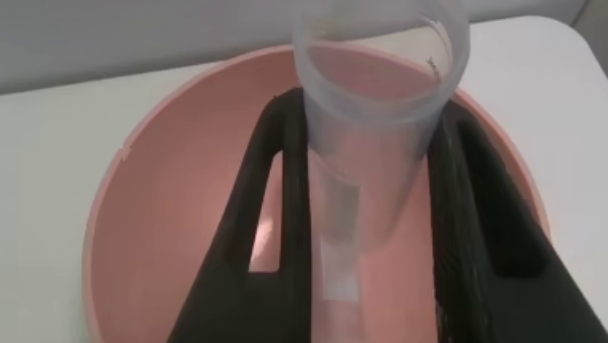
Query: From where this photo was taken, how far away is the spot at (x=85, y=115), in inches? A rough figure will do. Use a full sentence.
Result: As far as I can tell, the spot at (x=85, y=115) is 11in from the camera.
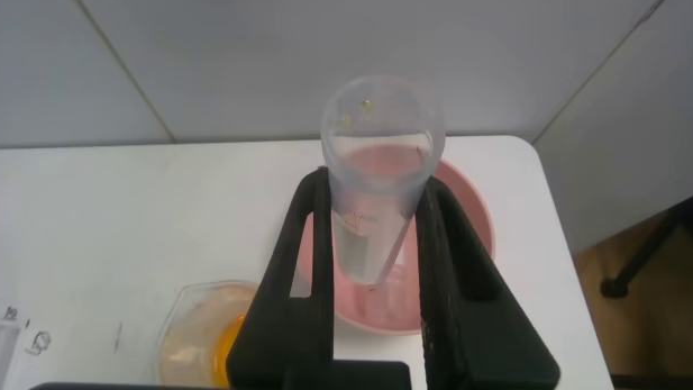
Query: From where this photo was taken, how far away is the bowl @ (x=483, y=224), in inches? A rough figure will do. Use a full sentence.
Result: As far as I can tell, the bowl @ (x=483, y=224) is 11in from the camera.
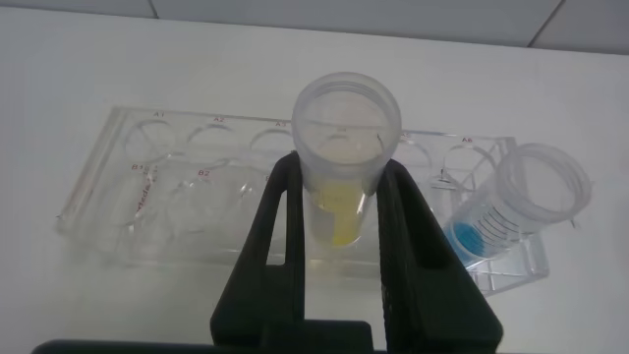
Query: From where this photo was taken, how far away is the spot at (x=176, y=196), in inches? A rough figure will do. Use a full sentence.
Result: As far as I can tell, the spot at (x=176, y=196) is 10in from the camera.
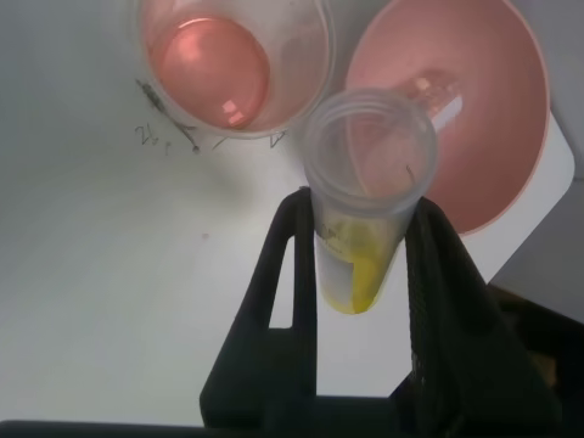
Query: From where this photo was taken, how far away is the bowl @ (x=473, y=110), in inches? A rough figure will do. Use a full sentence.
Result: As far as I can tell, the bowl @ (x=473, y=110) is 11in from the camera.
